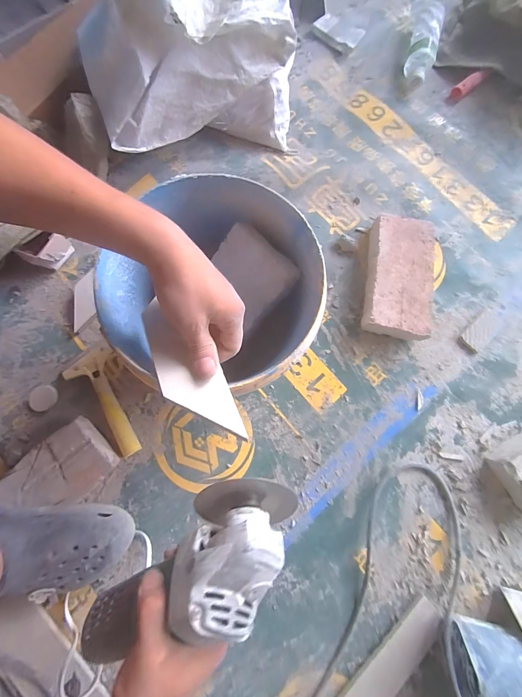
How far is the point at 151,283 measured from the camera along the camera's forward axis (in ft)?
1.45

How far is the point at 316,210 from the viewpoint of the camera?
0.59 metres

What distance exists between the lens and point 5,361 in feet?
1.69

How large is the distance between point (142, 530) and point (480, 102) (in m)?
1.06

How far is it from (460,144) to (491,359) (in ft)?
1.49

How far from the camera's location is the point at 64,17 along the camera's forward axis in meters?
0.50

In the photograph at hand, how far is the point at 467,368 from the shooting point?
563mm

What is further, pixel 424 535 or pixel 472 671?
pixel 424 535

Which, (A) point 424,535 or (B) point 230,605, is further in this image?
(A) point 424,535

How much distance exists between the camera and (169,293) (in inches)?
9.87

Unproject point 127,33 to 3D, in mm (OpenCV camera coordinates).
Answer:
(-203, -477, 413)

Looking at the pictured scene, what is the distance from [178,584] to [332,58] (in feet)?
3.08

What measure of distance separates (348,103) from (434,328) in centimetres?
51.1

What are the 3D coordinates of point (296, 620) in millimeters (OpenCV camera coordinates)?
(50, 392, 499)

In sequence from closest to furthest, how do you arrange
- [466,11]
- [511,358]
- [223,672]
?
[223,672] < [511,358] < [466,11]

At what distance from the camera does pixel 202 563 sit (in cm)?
26.3

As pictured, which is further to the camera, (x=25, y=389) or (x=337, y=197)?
(x=337, y=197)

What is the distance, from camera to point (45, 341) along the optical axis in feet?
1.71

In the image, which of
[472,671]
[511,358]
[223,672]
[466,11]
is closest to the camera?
[472,671]

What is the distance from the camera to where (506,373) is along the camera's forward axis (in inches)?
22.26

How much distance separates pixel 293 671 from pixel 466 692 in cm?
21.9

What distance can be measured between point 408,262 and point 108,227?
1.604 feet

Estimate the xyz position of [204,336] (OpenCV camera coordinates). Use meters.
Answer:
(-0.053, -0.013, 0.282)
